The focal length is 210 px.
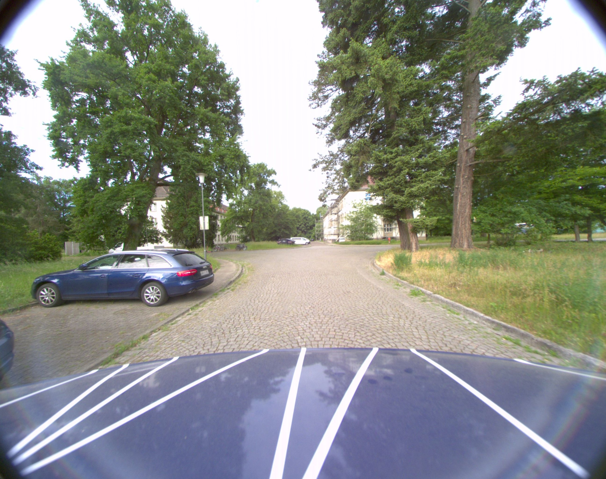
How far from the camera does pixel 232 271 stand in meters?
11.9

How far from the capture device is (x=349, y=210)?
48.4 m

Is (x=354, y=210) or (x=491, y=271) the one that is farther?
(x=354, y=210)

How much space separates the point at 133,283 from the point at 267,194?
169 feet

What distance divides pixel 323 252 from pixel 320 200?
26.4 ft

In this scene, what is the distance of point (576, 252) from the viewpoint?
460 inches

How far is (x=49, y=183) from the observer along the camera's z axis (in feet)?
201

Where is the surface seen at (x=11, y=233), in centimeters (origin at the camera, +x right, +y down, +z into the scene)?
(-2308, -65, 1677)

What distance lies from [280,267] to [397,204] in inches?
307

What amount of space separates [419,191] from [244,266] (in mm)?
11311

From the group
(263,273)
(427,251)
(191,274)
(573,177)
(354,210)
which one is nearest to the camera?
(191,274)

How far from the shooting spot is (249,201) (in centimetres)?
5284

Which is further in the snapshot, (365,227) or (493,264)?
(365,227)

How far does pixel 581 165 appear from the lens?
1646cm

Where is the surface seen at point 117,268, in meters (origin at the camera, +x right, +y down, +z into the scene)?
(-4.92, 0.70, 5.60)

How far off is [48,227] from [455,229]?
301 ft

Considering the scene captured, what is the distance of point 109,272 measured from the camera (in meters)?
5.51

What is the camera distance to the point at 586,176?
1474 centimetres

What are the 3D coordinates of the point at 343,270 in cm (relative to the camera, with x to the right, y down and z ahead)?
(204, 147, 1102)

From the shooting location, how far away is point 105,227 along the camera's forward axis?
699 inches

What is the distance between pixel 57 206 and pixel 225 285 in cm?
9234

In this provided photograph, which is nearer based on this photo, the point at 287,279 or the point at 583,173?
the point at 287,279

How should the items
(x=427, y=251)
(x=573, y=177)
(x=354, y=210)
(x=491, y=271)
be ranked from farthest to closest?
(x=354, y=210)
(x=573, y=177)
(x=427, y=251)
(x=491, y=271)
